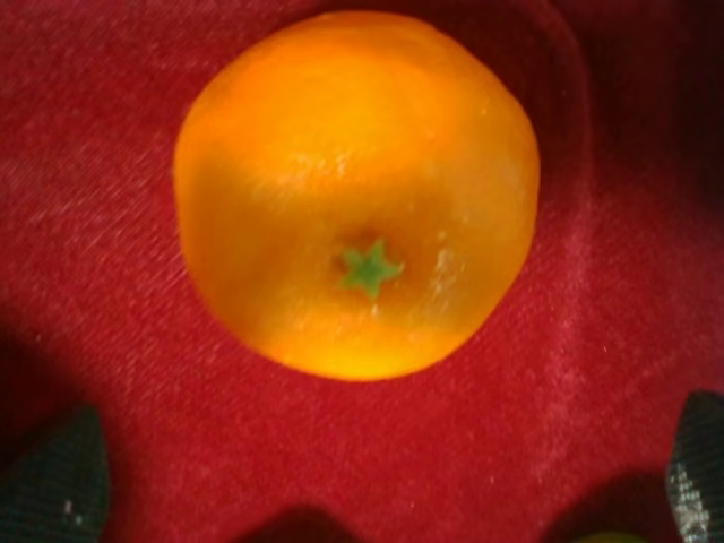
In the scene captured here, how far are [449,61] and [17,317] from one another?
0.142 meters

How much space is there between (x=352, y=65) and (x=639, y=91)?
86mm

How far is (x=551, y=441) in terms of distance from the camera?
0.222 m

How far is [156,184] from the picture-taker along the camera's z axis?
18.0cm

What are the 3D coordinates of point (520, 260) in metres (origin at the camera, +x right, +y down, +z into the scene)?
(0.033, -0.002, 0.144)

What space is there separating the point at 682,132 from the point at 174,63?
5.03 inches

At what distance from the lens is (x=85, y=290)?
193mm

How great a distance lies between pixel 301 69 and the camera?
0.408ft

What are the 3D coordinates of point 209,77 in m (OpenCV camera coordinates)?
(-0.037, -0.046, 0.168)

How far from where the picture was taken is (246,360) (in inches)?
8.06

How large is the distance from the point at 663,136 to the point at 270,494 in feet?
0.527

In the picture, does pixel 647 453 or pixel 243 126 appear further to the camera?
pixel 647 453

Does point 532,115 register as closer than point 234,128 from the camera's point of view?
No

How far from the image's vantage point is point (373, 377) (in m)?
0.145

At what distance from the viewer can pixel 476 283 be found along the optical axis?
0.134m

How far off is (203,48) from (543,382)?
13.6 centimetres

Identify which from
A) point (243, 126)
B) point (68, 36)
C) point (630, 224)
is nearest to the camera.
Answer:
point (243, 126)

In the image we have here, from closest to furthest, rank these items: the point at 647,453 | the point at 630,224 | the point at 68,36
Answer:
the point at 68,36 < the point at 630,224 < the point at 647,453

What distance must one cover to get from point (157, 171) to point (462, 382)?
0.108 metres

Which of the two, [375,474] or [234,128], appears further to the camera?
[375,474]

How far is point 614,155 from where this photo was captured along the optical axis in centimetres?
17.9

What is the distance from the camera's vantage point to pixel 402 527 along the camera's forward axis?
0.778 feet

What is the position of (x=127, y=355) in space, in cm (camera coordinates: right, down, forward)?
(-6.9, 2.5, 20.2)
